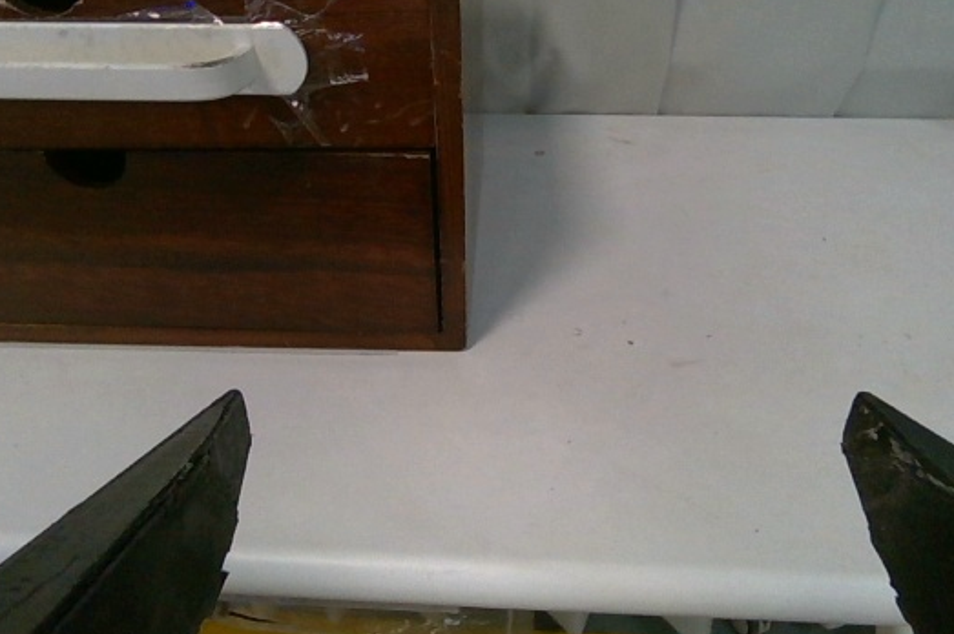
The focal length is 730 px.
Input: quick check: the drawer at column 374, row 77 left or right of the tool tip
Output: left
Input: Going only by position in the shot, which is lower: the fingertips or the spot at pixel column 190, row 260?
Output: the fingertips
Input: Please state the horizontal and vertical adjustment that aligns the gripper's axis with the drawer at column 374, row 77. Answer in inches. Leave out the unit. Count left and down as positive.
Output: [2.0, 0.9]
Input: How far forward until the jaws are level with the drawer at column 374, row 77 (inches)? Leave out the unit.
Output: 8.9
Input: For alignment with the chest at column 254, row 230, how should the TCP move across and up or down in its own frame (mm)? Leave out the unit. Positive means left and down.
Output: [114, 99]
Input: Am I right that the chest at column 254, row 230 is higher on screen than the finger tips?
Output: yes
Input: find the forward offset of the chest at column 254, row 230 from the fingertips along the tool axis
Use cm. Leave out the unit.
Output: 23.2
